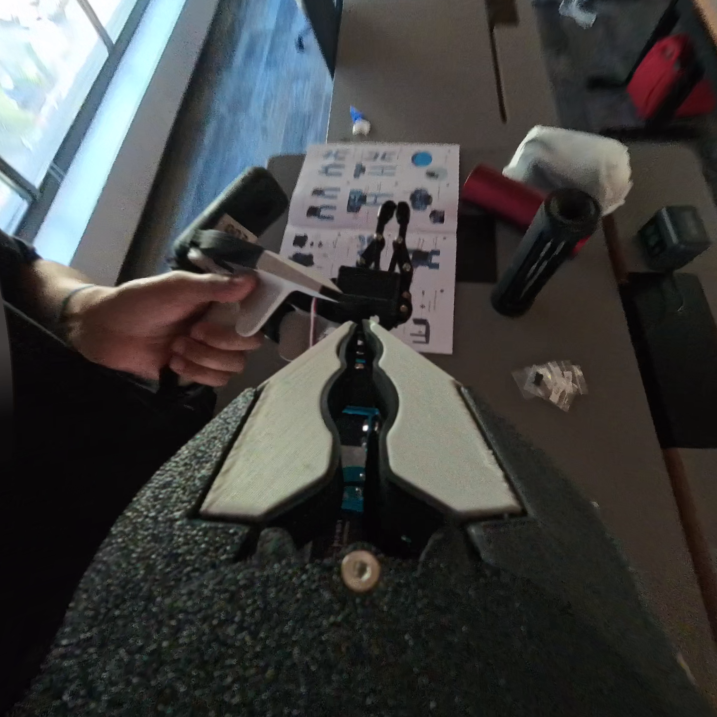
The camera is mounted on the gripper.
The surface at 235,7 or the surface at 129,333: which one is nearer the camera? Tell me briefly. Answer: The surface at 129,333 is closest.
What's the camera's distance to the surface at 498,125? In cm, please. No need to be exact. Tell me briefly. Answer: Approximately 108 centimeters.
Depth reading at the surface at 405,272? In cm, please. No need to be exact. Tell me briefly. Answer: 25 centimeters or so.
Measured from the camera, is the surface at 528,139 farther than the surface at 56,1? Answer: No
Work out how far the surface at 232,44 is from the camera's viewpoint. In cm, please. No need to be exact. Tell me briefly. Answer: Approximately 267 centimeters.
